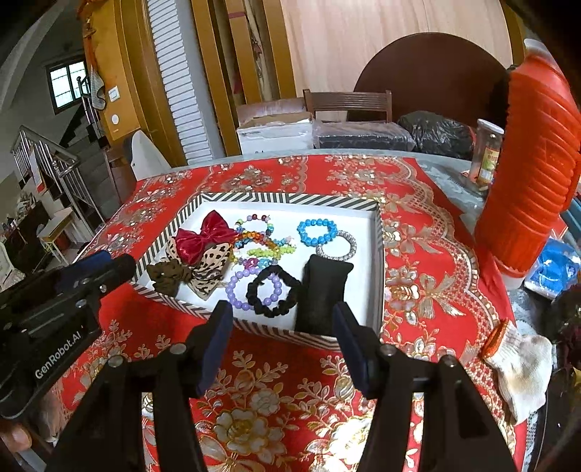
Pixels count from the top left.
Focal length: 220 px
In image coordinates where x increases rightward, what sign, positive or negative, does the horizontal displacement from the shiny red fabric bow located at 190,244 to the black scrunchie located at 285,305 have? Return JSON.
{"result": "positive"}
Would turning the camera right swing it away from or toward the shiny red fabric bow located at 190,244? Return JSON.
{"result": "away from"}
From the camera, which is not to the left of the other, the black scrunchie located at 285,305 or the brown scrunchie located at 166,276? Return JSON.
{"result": "the black scrunchie"}
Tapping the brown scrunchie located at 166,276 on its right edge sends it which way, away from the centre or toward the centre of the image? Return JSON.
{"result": "away from the centre"}
